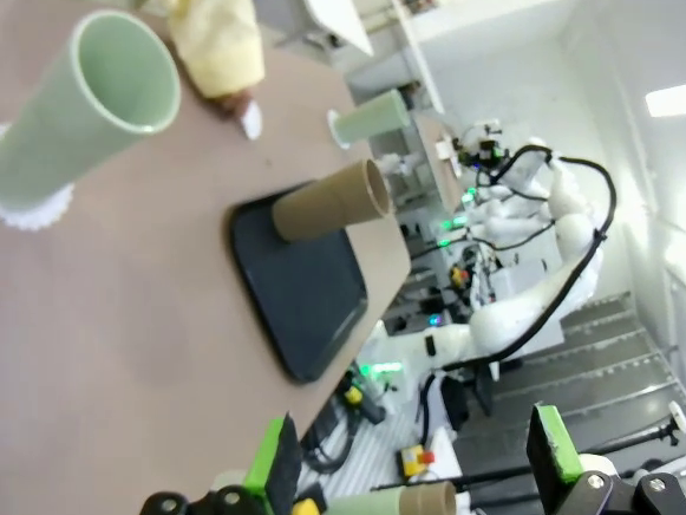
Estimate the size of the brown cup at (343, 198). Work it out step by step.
True size: about 17.2 cm
Edges: (273, 222), (385, 184)
Apparent size = sqrt((385 - 273)^2 + (222 - 184)^2) = 118 px
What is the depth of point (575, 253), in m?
1.014
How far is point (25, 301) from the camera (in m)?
0.246
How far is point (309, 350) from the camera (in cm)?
61.1
